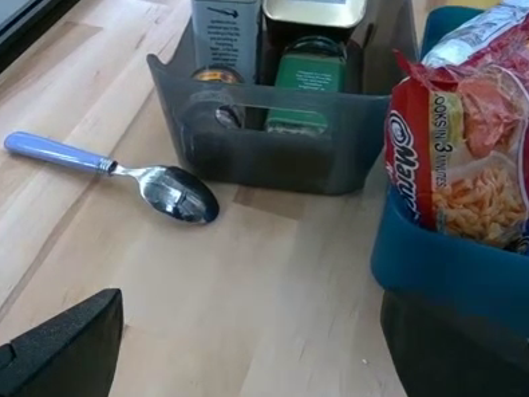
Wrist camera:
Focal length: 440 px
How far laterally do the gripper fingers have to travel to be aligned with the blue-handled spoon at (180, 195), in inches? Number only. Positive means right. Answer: -1.2
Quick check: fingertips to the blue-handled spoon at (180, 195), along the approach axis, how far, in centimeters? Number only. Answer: 15.5
